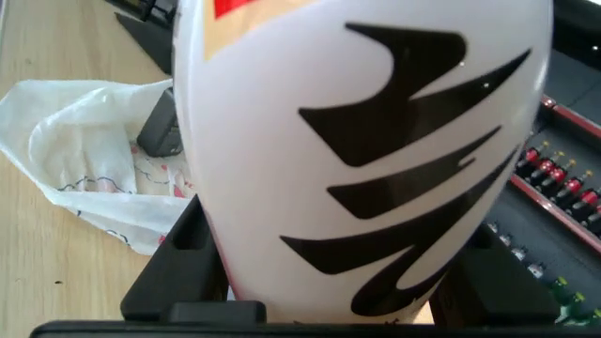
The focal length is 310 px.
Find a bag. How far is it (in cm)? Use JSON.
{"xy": [75, 160], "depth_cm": 34.0}
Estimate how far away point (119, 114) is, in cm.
41.6
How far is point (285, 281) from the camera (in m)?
0.069
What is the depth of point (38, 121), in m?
0.333
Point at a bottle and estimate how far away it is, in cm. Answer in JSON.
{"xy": [376, 160], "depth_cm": 5.2}
